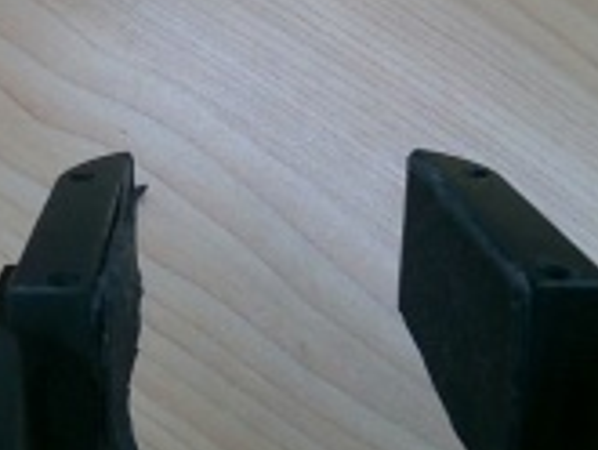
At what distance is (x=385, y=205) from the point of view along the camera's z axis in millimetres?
219

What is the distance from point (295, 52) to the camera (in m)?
0.229

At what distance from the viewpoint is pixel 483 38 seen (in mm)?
238

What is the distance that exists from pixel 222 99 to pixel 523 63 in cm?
8.9

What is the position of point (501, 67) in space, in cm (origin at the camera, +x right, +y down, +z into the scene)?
(5.9, -4.7, 23.6)

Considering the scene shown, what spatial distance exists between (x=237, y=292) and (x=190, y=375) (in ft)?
0.080

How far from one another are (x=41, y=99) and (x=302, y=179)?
0.077 m

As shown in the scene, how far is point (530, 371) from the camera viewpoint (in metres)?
0.077

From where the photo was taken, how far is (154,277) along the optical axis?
0.672 feet

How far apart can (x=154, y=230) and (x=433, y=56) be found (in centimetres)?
9.7

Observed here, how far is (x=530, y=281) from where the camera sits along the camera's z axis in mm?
75

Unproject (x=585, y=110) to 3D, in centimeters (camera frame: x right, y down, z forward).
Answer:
(8.1, -3.3, 23.5)

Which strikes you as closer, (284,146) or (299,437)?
(299,437)

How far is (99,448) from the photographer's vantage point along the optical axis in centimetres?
7.5

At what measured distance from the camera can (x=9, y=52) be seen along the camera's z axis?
0.218m

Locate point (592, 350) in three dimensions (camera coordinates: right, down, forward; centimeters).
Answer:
(2.6, 1.1, 7.7)

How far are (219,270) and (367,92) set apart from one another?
2.67 inches

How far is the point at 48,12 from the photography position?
223 millimetres

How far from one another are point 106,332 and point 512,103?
0.183m
